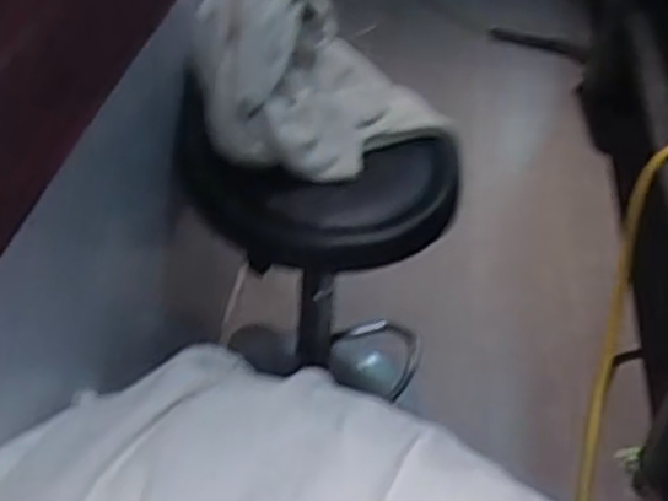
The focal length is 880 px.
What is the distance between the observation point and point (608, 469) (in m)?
1.495

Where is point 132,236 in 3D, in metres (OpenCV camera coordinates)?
(-0.307, -0.022, 1.333)

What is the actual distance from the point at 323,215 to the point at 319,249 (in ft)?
0.169

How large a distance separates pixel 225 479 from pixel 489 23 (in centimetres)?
200.5

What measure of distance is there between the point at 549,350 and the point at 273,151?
0.815m

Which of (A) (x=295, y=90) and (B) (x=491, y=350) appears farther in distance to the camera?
(B) (x=491, y=350)

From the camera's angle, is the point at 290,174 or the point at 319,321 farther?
the point at 319,321

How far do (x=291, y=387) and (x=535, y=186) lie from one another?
4.433ft

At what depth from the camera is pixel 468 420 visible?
1690 mm

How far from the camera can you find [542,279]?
1.668 meters

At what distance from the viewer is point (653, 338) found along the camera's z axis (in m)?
1.645

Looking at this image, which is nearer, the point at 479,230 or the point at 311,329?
the point at 311,329

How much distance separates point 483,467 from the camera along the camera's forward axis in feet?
2.735

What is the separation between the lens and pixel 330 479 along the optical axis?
713 mm

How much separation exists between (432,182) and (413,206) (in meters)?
0.055

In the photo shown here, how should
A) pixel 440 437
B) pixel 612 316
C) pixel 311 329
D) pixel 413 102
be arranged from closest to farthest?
pixel 440 437 < pixel 413 102 < pixel 311 329 < pixel 612 316

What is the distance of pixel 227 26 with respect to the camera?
1097mm

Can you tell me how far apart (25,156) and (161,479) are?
0.274 meters

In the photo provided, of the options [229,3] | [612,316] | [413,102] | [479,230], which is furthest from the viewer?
[479,230]

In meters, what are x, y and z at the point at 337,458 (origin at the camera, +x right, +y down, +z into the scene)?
(0.003, 0.171, 0.735)

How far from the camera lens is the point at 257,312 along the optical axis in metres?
1.692

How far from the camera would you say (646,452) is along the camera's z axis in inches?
56.95

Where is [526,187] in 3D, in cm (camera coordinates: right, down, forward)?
(44.7, -14.7, 203.0)
